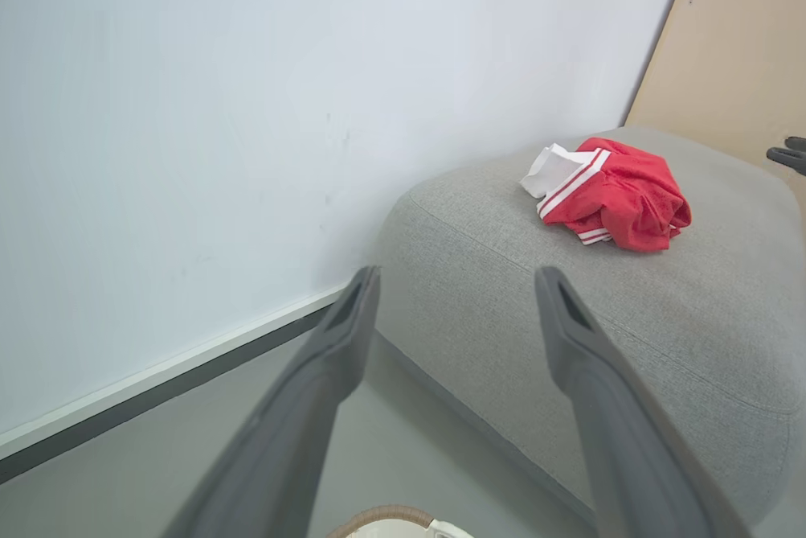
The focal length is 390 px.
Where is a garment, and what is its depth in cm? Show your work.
Pixel: (605, 185)
Edges: (521, 181), (687, 204)
Apparent span = √((687 − 521)² + (204 − 181)²) = 168 px
Physical span ≈ 19.2 cm
Distance from the camera = focal length × physical span ÷ apparent span = 390 × 19.2 ÷ 168 = 44.6 cm
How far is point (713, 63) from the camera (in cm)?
117.9
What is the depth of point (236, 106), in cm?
42.5
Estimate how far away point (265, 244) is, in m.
0.546
